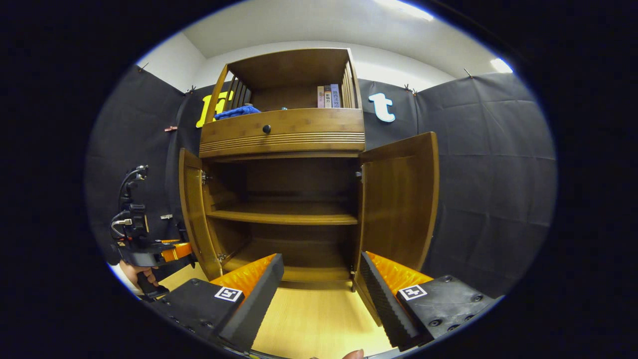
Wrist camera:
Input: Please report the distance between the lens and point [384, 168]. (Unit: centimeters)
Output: 31.8 centimeters
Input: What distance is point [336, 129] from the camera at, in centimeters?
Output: 44.1 centimeters
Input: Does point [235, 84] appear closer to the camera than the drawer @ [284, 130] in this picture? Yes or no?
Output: no
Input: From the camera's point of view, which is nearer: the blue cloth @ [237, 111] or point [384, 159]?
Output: point [384, 159]
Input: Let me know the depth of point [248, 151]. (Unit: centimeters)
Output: 43.2 centimeters
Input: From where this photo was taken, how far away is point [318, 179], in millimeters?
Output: 842 millimeters
